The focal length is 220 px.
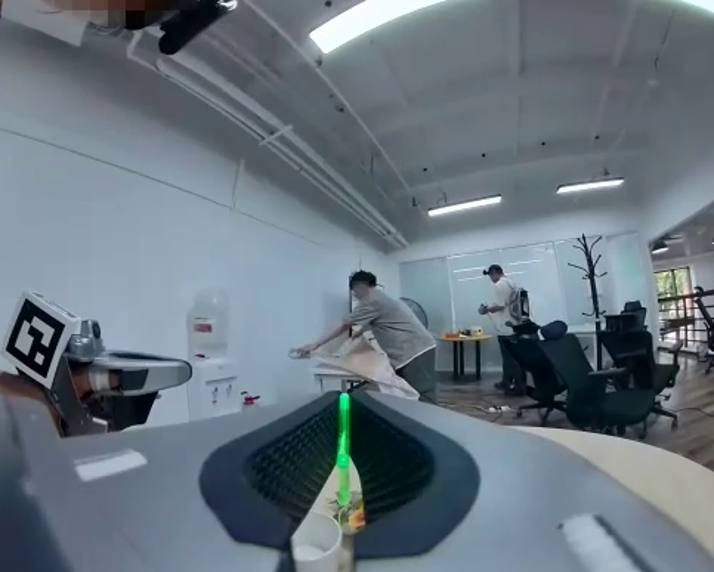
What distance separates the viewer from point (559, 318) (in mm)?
3379

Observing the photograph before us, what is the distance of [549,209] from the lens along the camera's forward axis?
356.1 centimetres

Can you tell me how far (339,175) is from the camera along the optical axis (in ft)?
7.824

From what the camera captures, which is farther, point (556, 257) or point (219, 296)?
point (556, 257)

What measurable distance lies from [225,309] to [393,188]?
3761 mm

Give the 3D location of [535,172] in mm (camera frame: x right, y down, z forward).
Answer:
(3361, -2119, 3283)

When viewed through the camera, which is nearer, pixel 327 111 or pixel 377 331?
pixel 377 331

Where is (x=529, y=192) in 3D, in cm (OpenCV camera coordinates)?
(356.7, -190.3, 375.8)

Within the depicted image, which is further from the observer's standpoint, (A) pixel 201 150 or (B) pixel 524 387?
(B) pixel 524 387

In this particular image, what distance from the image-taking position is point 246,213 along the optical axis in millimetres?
1977

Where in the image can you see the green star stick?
(342, 450)

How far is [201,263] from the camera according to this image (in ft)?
5.169

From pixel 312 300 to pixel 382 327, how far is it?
1.271 m

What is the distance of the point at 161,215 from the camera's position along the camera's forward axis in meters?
1.304

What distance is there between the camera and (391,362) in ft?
5.362

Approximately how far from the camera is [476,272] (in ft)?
13.811

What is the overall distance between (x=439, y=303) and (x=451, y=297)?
0.271 metres

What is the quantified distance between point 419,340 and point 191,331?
1.661 meters
